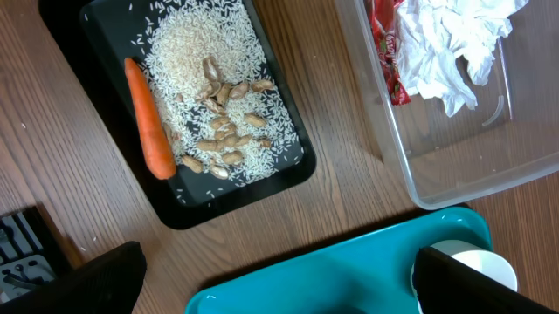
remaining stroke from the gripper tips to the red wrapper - 0.208 metres
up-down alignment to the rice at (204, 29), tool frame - up 0.063 metres
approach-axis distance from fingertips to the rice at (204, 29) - 0.255 metres
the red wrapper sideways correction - right 0.119 metres
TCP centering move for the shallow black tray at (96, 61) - left 0.197 metres, up 0.033 metres
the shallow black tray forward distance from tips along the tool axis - 0.244 metres
